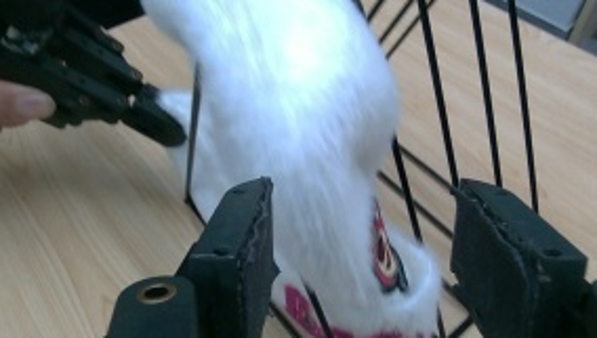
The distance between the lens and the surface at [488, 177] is 34 cm.
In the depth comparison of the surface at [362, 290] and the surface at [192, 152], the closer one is the surface at [362, 290].
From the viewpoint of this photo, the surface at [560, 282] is 7 cm away.
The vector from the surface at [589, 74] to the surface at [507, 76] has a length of 8 cm.
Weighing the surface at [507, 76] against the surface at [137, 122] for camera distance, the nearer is the surface at [137, 122].
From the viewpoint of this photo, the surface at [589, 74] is 41 cm away.
